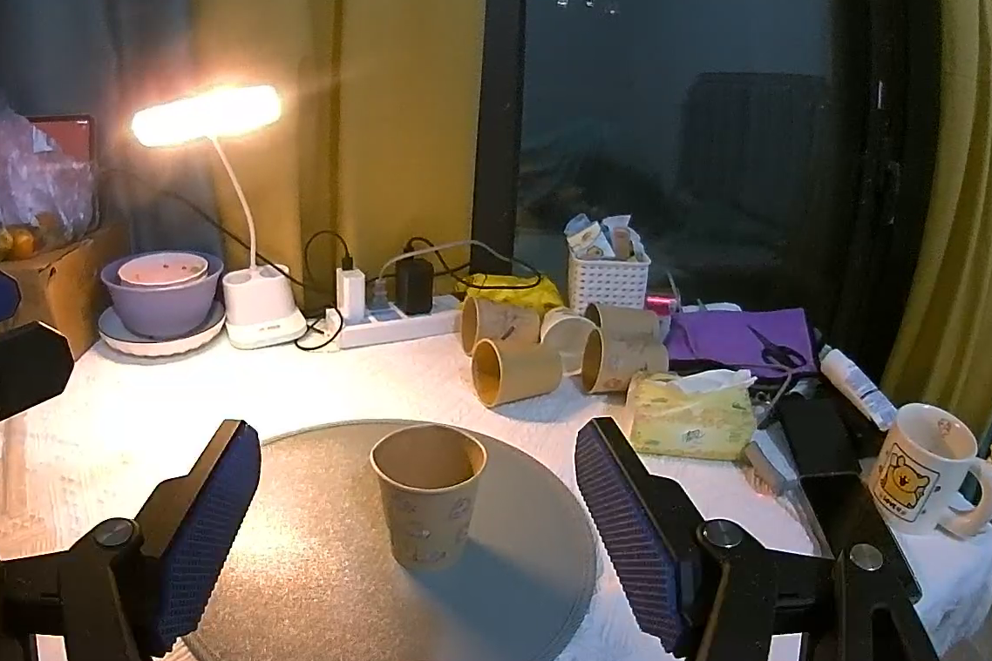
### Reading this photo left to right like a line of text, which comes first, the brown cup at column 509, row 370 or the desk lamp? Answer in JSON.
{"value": "the desk lamp"}

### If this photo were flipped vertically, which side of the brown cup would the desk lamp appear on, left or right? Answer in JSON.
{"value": "left"}

